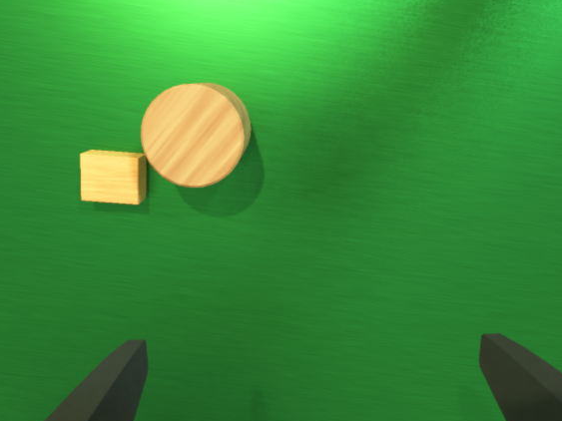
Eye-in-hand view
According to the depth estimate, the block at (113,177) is 11.3 in from the camera.
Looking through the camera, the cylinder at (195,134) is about 9.9 in away.
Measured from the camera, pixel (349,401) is 13.2 in away.
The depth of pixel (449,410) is 13.2 in.
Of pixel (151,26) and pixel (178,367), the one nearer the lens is pixel (151,26).
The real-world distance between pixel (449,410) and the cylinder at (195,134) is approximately 9.0 in.
